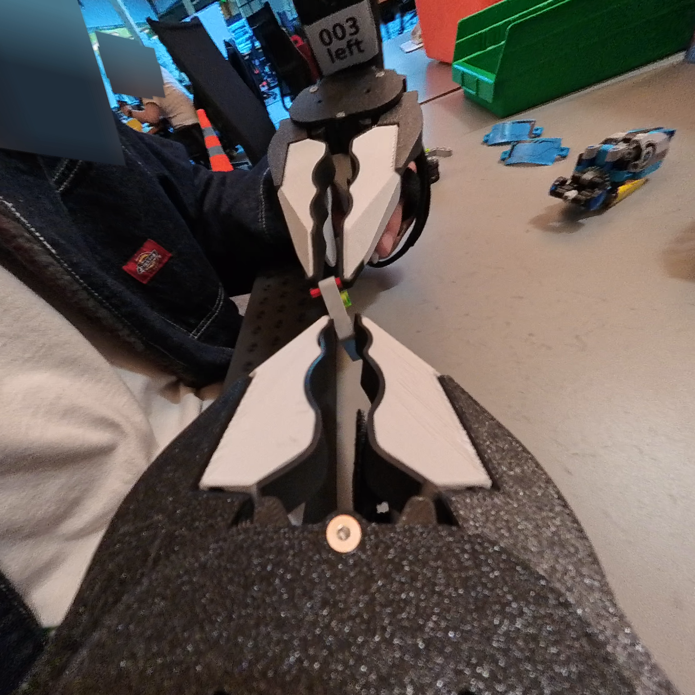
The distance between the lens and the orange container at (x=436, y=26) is 686 millimeters.
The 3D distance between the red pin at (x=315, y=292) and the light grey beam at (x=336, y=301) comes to 11 millimeters.
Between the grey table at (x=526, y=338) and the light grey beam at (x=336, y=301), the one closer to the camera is the light grey beam.
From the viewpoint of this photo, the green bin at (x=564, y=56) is 389 millimeters away.
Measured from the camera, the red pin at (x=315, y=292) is 137 millimeters away.
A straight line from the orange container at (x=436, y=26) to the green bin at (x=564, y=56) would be 479 millimeters long.
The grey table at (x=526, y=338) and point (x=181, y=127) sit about 3592 millimeters from each other.
